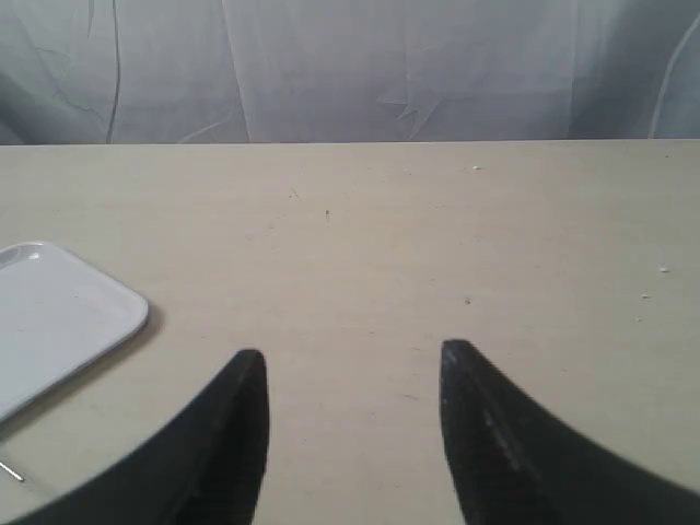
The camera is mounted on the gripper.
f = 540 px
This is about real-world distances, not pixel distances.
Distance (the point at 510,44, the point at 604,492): 27.7 inches
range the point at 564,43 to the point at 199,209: 19.1 inches
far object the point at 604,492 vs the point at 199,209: The point at 199,209
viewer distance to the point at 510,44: 27.0 inches
